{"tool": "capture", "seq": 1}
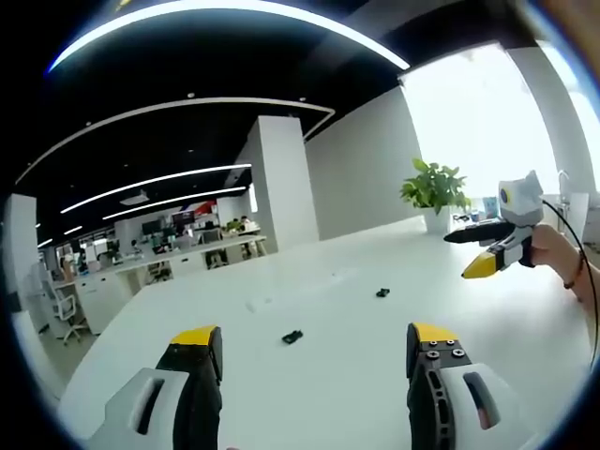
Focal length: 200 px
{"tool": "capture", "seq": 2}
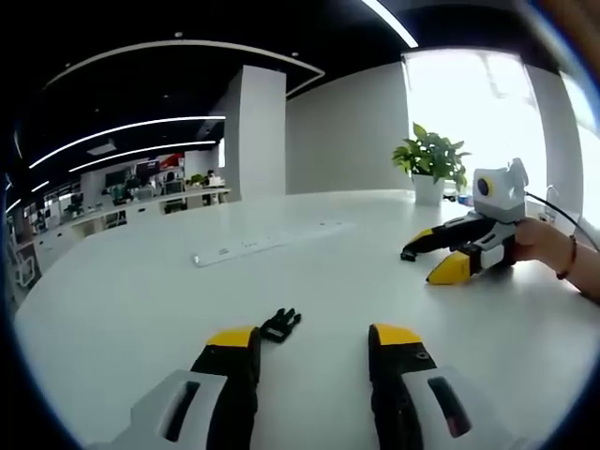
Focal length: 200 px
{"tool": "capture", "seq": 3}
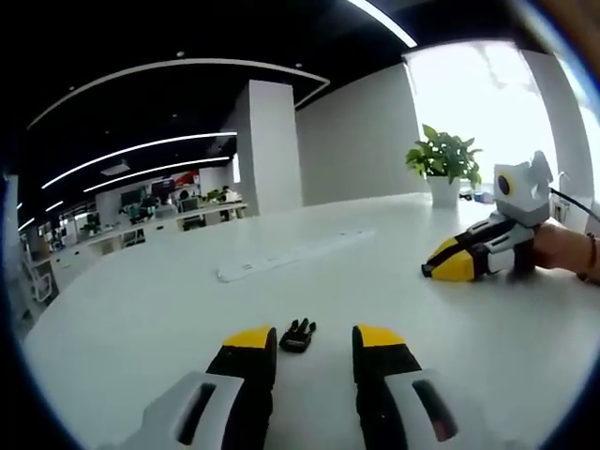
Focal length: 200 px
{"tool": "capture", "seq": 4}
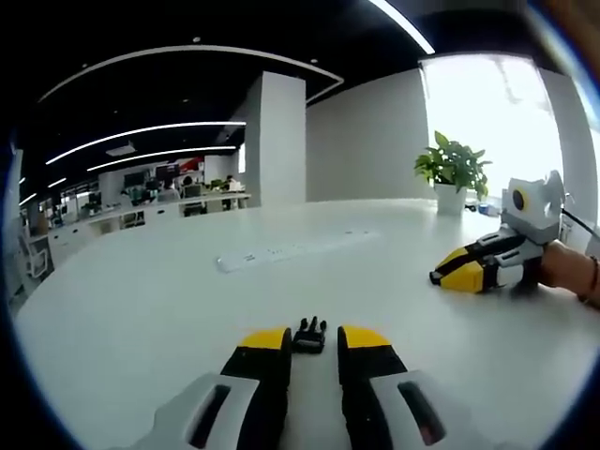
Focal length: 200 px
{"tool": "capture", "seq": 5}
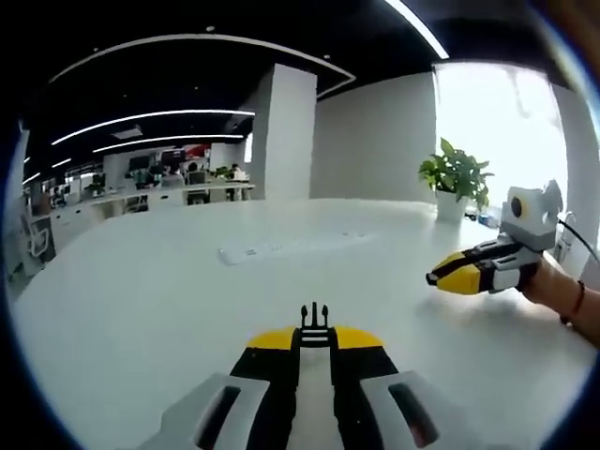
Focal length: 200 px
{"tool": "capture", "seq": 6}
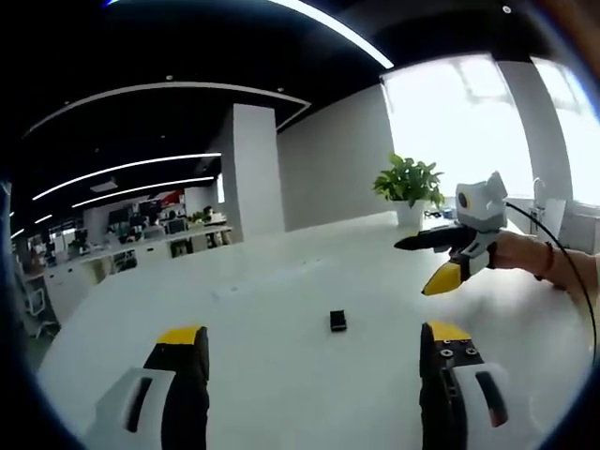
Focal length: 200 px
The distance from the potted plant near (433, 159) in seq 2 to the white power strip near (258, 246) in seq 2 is 0.724 metres.
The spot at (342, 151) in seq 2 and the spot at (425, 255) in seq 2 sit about 2.603 metres from each other.
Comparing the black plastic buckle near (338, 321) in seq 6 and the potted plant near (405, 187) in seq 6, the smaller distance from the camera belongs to the black plastic buckle.
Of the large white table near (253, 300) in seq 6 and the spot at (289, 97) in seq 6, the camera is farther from the spot at (289, 97) in seq 6.
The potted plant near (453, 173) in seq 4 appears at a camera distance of 0.581 metres.
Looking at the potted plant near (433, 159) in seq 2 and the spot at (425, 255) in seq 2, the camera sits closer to the spot at (425, 255) in seq 2.
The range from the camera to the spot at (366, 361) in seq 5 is 0.065 metres.
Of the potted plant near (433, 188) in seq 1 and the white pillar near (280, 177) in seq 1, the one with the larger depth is the white pillar.
